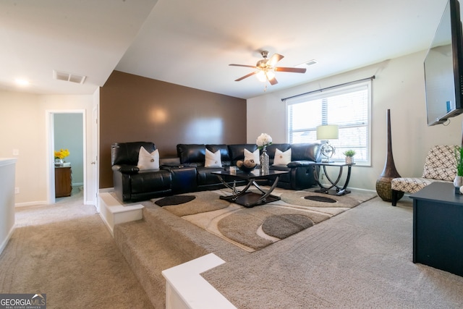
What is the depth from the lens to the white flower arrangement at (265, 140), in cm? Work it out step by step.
Opposite edges: (255, 141), (272, 141)
True span across the view ≈ 26.9 cm
Span in the image = 272 - 255 = 17 px
Focal length ≈ 200 px
Distance from the camera = focal length * true span / span in the image = 200 * 26.9 / 17 = 316.5 cm
